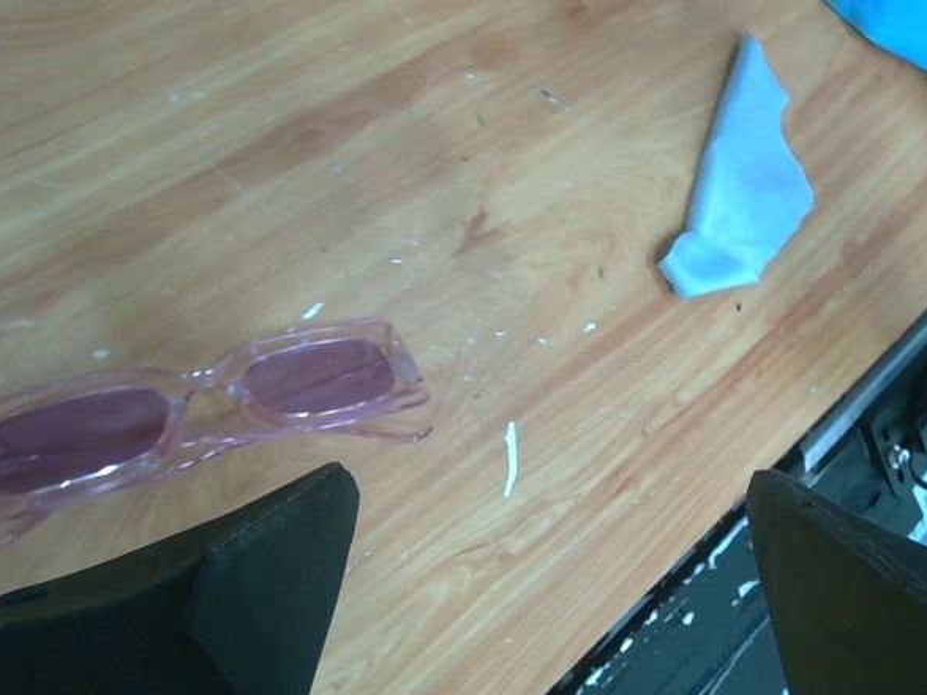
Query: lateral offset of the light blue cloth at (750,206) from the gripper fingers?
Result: Probably 10.0 cm right.
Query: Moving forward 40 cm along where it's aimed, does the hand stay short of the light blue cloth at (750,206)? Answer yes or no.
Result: no
